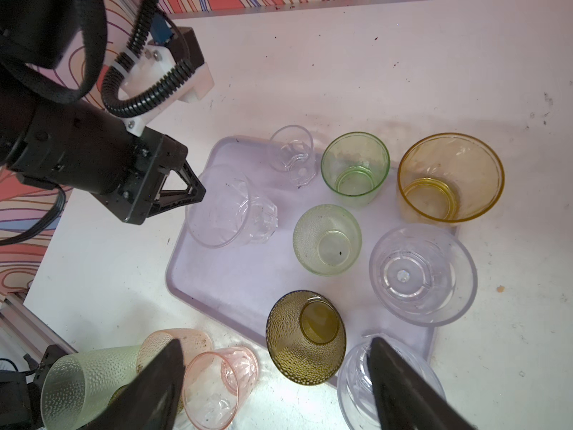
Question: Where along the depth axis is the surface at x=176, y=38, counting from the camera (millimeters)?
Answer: 182

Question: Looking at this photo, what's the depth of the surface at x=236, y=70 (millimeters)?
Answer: 472

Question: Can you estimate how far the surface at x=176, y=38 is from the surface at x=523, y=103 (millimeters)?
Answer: 401

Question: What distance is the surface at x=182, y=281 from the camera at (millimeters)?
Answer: 391

